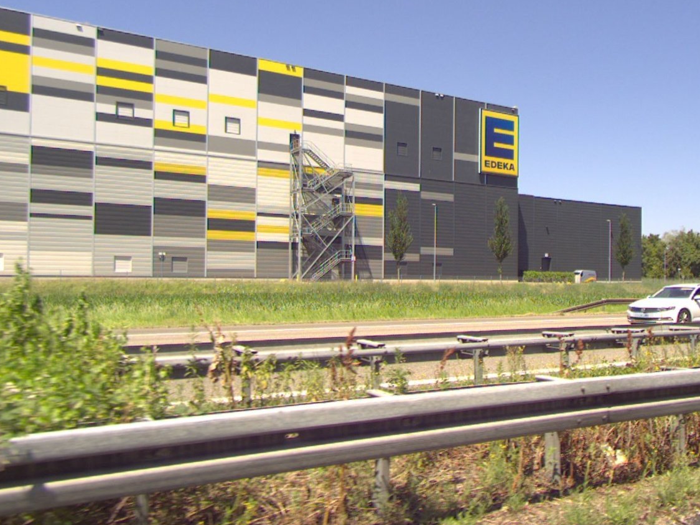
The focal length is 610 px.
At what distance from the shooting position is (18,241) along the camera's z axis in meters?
67.8

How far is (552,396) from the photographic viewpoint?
12.2ft

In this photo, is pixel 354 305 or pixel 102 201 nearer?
pixel 354 305

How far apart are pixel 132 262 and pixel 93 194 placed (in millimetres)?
8517

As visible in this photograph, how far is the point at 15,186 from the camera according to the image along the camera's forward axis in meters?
67.6

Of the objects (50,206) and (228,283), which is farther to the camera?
(50,206)

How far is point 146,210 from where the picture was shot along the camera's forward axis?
7379cm

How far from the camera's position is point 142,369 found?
10.6 feet

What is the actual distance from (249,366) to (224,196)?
75.1 m

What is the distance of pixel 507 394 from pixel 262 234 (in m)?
78.2

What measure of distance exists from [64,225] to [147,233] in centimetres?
879

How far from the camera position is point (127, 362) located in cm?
314

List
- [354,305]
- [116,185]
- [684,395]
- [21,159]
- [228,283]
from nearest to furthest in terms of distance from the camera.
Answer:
[684,395] → [354,305] → [228,283] → [21,159] → [116,185]

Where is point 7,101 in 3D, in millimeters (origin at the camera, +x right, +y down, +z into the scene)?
(-36619, -16588, 67401)

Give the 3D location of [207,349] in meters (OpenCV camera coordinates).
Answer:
(-1.10, 0.65, 4.82)

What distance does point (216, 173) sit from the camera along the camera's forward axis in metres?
77.7

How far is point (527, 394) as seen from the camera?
3.56m

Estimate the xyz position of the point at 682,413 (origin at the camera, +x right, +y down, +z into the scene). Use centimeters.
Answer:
(273, 119, 490)

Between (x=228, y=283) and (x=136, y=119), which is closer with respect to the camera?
(x=228, y=283)

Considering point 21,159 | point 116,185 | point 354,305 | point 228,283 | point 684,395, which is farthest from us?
point 116,185

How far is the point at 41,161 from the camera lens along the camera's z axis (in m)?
68.8

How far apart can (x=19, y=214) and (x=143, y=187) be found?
13100 millimetres

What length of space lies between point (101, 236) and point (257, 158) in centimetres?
2117
